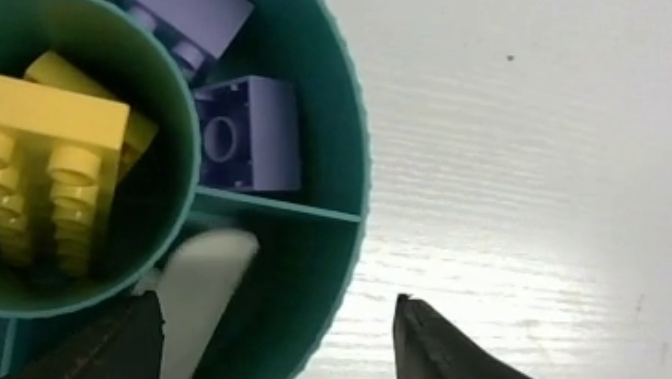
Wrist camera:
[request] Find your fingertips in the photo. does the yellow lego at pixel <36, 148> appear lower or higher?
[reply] Higher.
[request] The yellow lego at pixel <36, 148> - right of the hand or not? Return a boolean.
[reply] False
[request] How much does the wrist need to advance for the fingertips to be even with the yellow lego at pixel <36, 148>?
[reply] About 0.018 metres.
